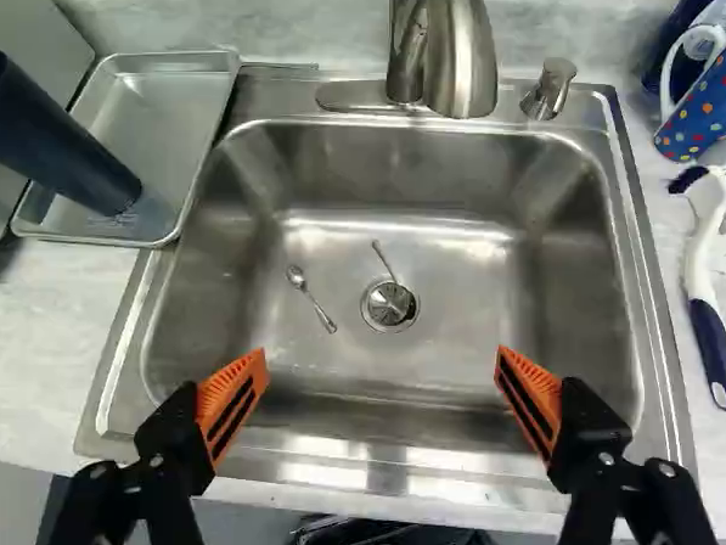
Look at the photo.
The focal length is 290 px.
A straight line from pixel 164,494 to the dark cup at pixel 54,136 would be 37.2 cm long.
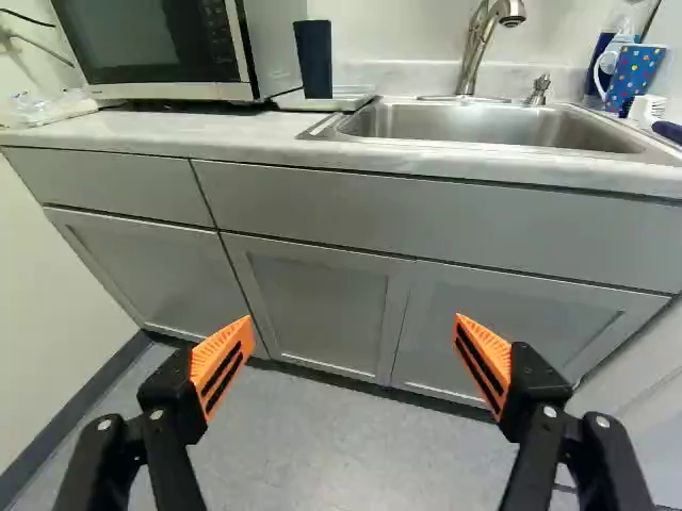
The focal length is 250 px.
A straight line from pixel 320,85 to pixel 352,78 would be 26.5 cm long.
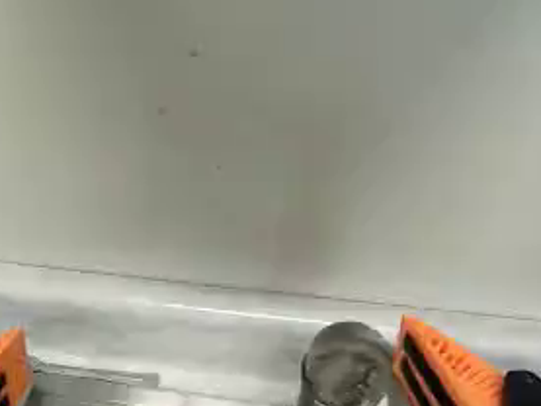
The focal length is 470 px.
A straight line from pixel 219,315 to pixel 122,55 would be 21.9 cm long.
